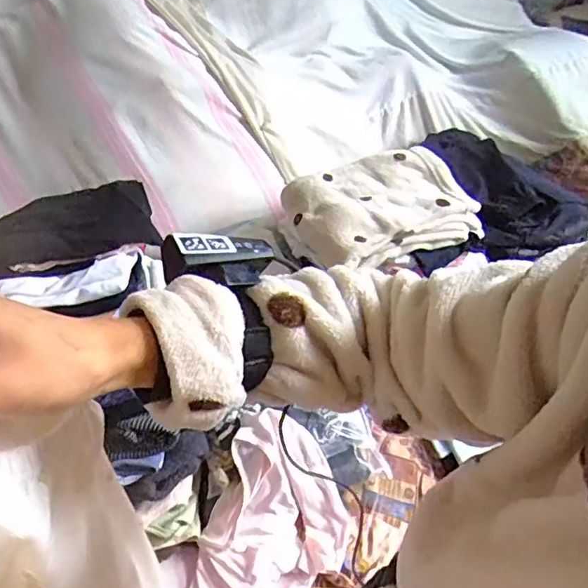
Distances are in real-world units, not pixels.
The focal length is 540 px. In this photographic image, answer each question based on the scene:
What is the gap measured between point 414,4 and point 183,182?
4.913 feet

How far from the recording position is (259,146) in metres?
1.175

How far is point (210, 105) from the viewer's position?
1112 mm

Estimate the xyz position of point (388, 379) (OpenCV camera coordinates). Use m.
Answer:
(0.062, 0.056, 0.355)

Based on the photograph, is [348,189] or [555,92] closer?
[348,189]

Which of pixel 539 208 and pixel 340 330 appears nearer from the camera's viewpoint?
pixel 340 330

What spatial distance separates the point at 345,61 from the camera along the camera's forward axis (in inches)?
63.85

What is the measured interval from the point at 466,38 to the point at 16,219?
206.9 centimetres

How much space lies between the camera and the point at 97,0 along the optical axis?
0.982 metres

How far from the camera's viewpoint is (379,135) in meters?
1.656

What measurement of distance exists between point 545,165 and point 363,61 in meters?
0.645

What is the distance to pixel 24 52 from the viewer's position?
970mm

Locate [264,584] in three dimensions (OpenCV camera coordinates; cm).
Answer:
(-4.8, 46.7, 86.0)

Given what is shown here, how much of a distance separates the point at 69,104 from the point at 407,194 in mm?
659

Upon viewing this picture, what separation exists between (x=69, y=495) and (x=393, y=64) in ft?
5.790

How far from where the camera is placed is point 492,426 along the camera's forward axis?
28.4 cm

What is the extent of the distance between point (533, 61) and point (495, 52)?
352 mm

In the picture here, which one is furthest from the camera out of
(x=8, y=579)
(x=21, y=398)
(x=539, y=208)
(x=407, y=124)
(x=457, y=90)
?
(x=457, y=90)

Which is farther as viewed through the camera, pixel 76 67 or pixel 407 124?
pixel 407 124

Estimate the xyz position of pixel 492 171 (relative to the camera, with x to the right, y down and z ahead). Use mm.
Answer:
(505, -313, 1384)

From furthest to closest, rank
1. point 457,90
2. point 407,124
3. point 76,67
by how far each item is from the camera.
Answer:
1. point 457,90
2. point 407,124
3. point 76,67

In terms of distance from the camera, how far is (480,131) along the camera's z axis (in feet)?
6.278

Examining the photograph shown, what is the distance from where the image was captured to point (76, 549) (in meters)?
0.341
